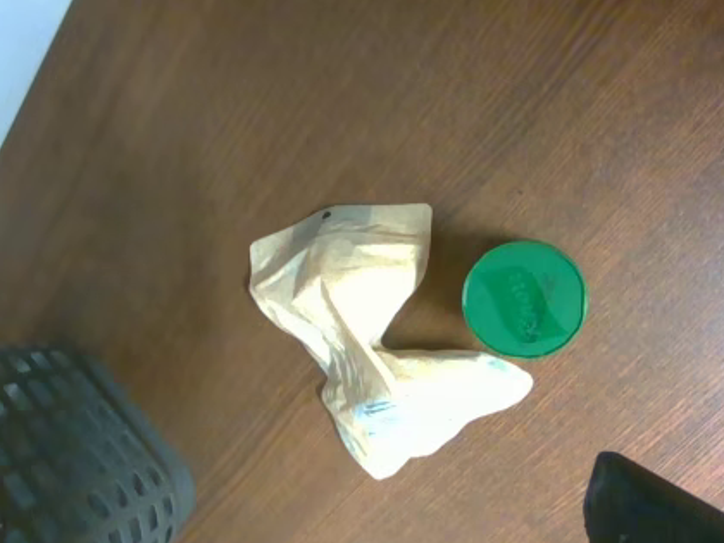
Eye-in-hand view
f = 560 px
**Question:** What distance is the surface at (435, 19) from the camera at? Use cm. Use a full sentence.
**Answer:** The surface at (435, 19) has a depth from the camera of 41.3cm.

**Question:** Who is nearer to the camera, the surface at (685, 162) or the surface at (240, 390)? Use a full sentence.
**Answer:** Of the surface at (685, 162) and the surface at (240, 390), the one in front from the camera's view is the surface at (685, 162).

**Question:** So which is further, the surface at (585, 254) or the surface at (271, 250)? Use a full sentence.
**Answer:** Looking at the surface at (585, 254) and the surface at (271, 250), the one further back is the surface at (271, 250).

